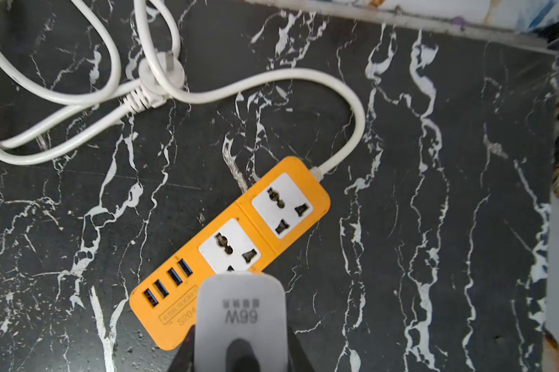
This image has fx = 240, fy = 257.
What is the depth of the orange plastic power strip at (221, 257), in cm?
16.9
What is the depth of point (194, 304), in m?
0.17
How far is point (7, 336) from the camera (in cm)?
20.0
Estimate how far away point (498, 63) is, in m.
0.22
